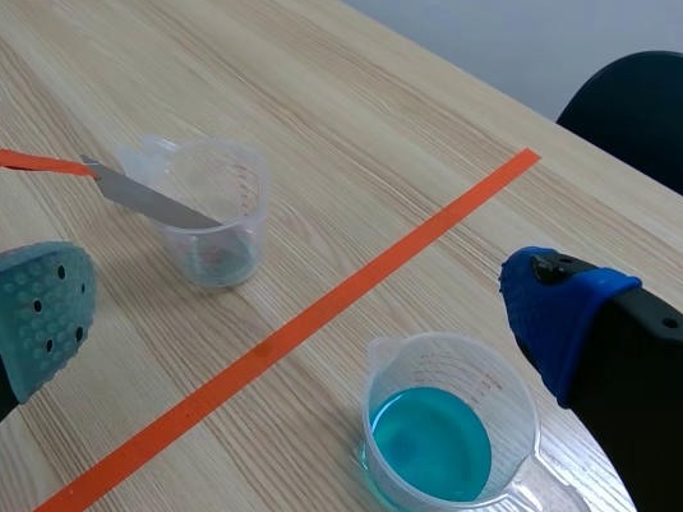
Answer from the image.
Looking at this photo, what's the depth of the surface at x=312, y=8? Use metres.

0.681 metres

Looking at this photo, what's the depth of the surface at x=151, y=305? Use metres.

0.389 metres

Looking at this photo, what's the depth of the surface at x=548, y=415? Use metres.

0.348 metres

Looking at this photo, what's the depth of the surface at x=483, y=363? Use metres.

0.290 metres

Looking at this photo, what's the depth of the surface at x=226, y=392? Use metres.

0.348 metres

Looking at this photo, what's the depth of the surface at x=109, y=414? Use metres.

0.336 metres

